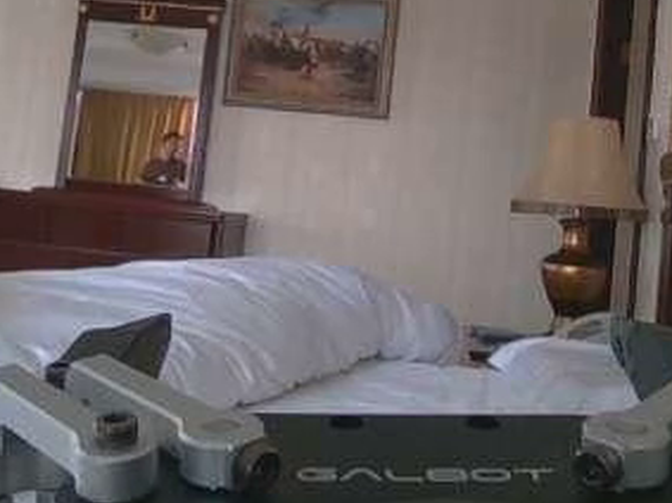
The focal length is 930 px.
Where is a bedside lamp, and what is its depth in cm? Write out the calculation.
Location: (582, 183)
Endpoints: (552, 124), (604, 296)
Apparent size = √((604 - 552)² + (296 - 124)²) = 180 px
Physical size ≈ 55.6 cm
Distance = focal length × physical size / apparent size = 930 × 55.6 / 180 = 287.3 cm
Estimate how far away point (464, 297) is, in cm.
411.6
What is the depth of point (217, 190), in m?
4.283
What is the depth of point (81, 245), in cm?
386.7
